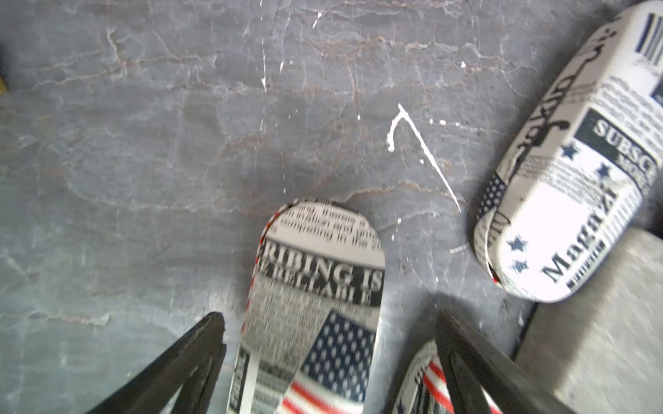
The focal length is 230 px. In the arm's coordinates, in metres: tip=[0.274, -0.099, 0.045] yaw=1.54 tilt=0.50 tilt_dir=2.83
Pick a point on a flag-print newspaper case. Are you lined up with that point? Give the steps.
Flag-print newspaper case: pixel (309, 329)
Spot straight below the gripper: (330, 328)
Offset right in the picture ≈ -0.009 m
Offset up in the picture ≈ 0.003 m
Picture right, in the arm's axes = (cos(yaw), sin(yaw)) = (cos(1.54), sin(1.54)) = (0.031, 1.000)
Picture up, in the arm's axes = (-sin(yaw), cos(yaw)) = (-1.000, 0.031)
Move = offset right × picture right + offset up × picture up = -0.009 × (0.031, 1.000) + 0.003 × (-1.000, 0.031) = (-0.003, -0.009) m
Target = tip + move = (0.274, -0.099) + (-0.003, -0.009) = (0.271, -0.108) m
Length of the move = √((-0.003)² + (-0.009)²) = 0.009 m
Lined up (within 0.02 m)? 0.009 < 0.02, so yes
